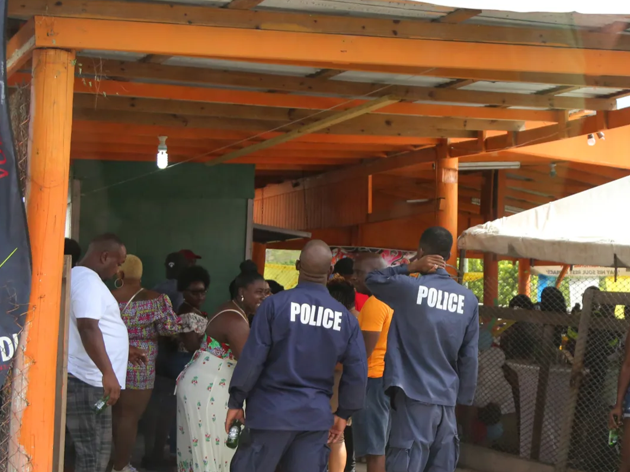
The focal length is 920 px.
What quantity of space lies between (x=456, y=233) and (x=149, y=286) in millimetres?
3870

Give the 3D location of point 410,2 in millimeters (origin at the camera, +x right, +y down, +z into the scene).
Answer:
(534, -1306, 5242)

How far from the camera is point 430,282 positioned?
5313mm

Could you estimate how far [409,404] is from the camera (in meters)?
5.19

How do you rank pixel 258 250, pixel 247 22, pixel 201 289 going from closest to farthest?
pixel 247 22
pixel 201 289
pixel 258 250

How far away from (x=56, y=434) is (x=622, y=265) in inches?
194

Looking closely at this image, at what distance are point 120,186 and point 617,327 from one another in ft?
21.7

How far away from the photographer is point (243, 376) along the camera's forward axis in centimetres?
499

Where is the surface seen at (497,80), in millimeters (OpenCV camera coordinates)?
(1337, -1140, 6846)

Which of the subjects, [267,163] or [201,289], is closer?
[201,289]

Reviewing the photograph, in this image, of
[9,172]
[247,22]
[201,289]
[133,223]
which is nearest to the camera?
[9,172]

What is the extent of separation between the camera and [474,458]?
900 centimetres

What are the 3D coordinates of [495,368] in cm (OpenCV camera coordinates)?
(179, 132, 912)

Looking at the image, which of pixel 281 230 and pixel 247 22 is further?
pixel 281 230

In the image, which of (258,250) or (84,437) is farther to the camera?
(258,250)

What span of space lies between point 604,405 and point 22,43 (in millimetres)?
5505

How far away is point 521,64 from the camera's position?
239 inches

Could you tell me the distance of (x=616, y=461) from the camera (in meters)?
7.67

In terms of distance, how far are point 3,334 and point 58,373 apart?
59 cm

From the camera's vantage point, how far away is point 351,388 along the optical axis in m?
5.22

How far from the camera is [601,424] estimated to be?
786 cm

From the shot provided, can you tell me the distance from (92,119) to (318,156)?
4.06m

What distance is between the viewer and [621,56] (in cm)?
624
